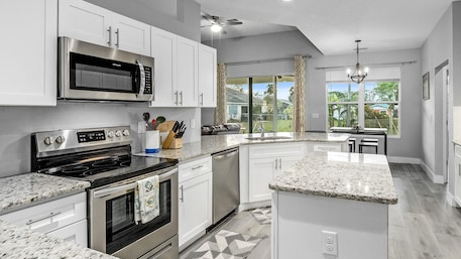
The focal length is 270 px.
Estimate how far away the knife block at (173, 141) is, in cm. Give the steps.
Opposite edges: (162, 143), (182, 143)
Actual size: about 22.0 cm
Apparent size = 182 - 162 = 20 px
Depth = focal length * actual size / apparent size = 270 * 22.0 / 20 = 297.0 cm
